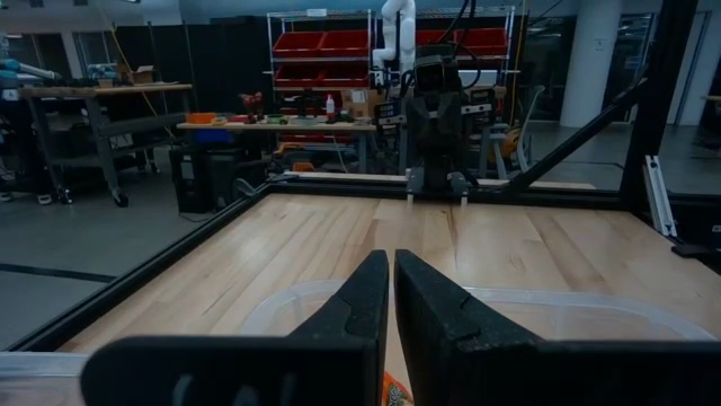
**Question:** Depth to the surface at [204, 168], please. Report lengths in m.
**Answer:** 2.98

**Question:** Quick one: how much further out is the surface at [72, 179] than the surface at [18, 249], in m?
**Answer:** 0.92

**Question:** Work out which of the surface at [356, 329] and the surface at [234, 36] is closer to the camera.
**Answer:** surface at [356, 329]

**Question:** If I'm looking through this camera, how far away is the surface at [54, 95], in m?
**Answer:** 3.00

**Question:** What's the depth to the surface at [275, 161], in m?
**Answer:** 2.63

